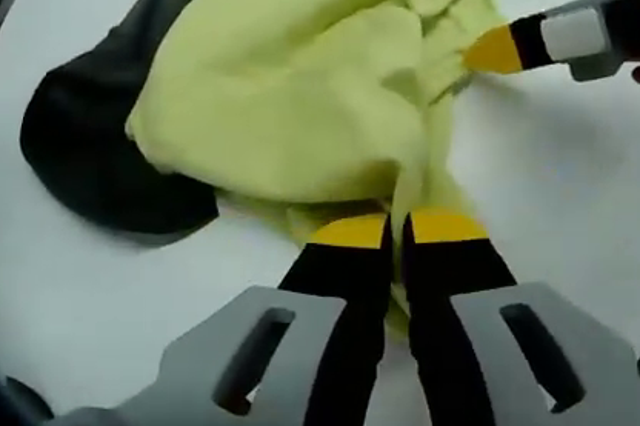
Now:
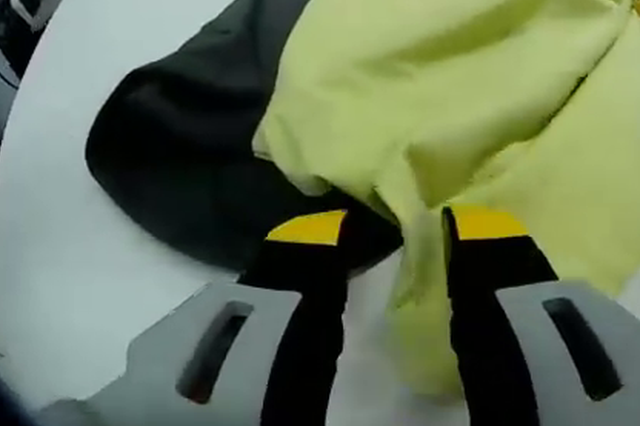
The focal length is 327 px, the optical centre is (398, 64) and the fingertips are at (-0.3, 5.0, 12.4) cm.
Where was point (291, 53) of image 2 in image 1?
[163, 51]
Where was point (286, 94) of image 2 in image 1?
[153, 88]
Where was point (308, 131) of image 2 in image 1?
[160, 117]
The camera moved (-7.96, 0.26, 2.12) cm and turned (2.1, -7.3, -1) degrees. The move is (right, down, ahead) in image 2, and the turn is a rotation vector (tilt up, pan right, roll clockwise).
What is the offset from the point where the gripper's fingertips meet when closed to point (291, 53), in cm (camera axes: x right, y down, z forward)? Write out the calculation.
In image 1: (163, 51)
Lens distortion: too large to triangulate
Depth by eye: about 19.8 cm
Right of the camera: about -6.7 cm
Down from the camera: about -0.7 cm
Offset = (right, down, depth) - fingertips = (-6.7, -0.7, 19.8) - (-0.3, 5.0, 12.4) = (-6.4, -5.7, 7.4) cm
Between the fingers? no
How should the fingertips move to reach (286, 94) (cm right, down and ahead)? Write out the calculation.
In image 1: (153, 88)
Lens distortion: too large to triangulate
Depth by eye: about 17.2 cm
Right of the camera: about -6.1 cm
Down from the camera: about 1.7 cm
Offset = (right, down, depth) - fingertips = (-6.1, 1.7, 17.2) - (-0.3, 5.0, 12.4) = (-5.8, -3.3, 4.8) cm
Between the fingers? no
